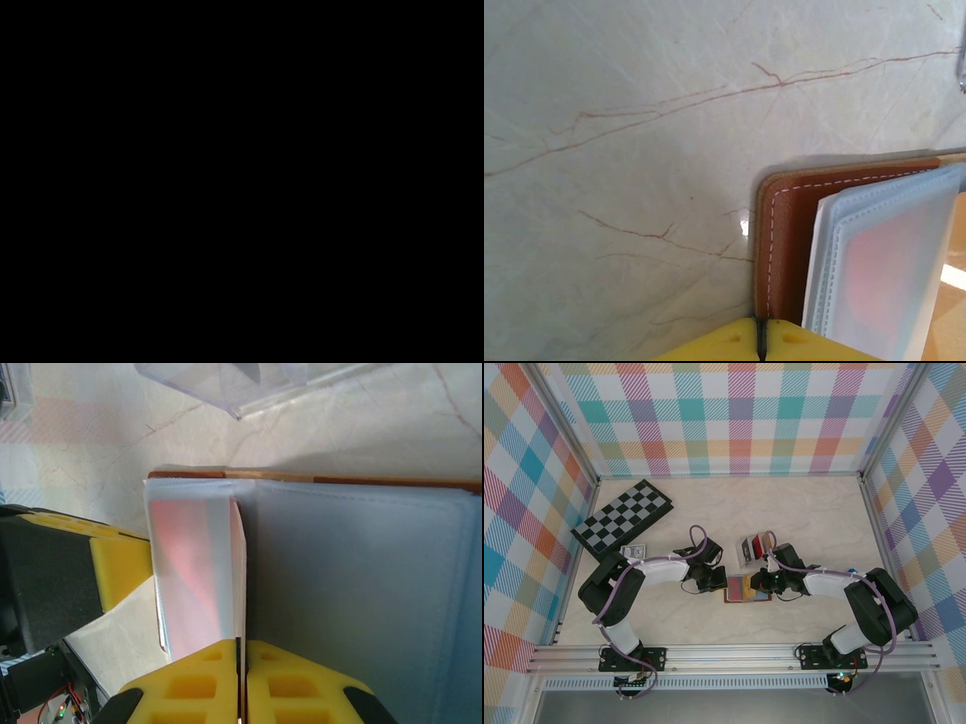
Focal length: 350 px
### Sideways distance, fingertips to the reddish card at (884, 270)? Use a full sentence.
The sideways correction needed to align the end effector with the reddish card at (884, 270) is 1.3 inches to the right.

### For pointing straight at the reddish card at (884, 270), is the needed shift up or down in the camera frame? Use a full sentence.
In my own camera frame, to point at the reddish card at (884, 270) I have to go up.

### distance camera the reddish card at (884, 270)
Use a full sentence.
The reddish card at (884, 270) is at a depth of 3.7 inches.

